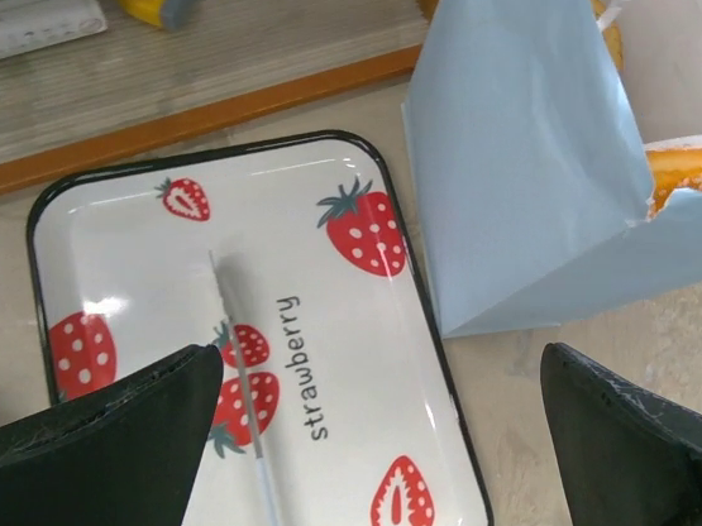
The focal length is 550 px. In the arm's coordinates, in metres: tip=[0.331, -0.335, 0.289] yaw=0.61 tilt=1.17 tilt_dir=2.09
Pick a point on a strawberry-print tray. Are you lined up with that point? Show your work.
Strawberry-print tray: pixel (281, 205)
Where the gripper would land if lowered vertically: (320, 412)
Gap right in the image ≈ -0.040 m
Gap up in the image ≈ 0.158 m
Image right, in the arm's axes = (cos(yaw), sin(yaw)) = (cos(0.61), sin(0.61)) = (0.820, 0.573)
Image up, in the arm's axes = (-sin(yaw), cos(yaw)) = (-0.573, 0.820)
Move = gap right × image right + gap up × image up = -0.040 × (0.820, 0.573) + 0.158 × (-0.573, 0.820) = (-0.123, 0.107) m
Target = tip + move = (0.331, -0.335) + (-0.123, 0.107) = (0.208, -0.228) m
Distance to move = √((-0.123)² + 0.107²) = 0.163 m
Lined up (within 0.02 m)? 0.163 ≥ 0.02, so no
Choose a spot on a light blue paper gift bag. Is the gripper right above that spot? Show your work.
Light blue paper gift bag: pixel (549, 249)
Where the gripper would land if lowered vertically: (320, 412)
Gap right in the image ≈ 0.092 m
Gap up in the image ≈ 0.064 m
Image right, in the arm's axes = (cos(yaw), sin(yaw)) = (cos(0.61), sin(0.61)) = (0.820, 0.573)
Image up, in the arm's axes = (-sin(yaw), cos(yaw)) = (-0.573, 0.820)
Move = gap right × image right + gap up × image up = 0.092 × (0.820, 0.573) + 0.064 × (-0.573, 0.820) = (0.039, 0.105) m
Target = tip + move = (0.331, -0.335) + (0.039, 0.105) = (0.370, -0.230) m
Distance to move = √(0.039² + 0.105²) = 0.112 m
Lined up (within 0.02 m)? 0.112 ≥ 0.02, so no
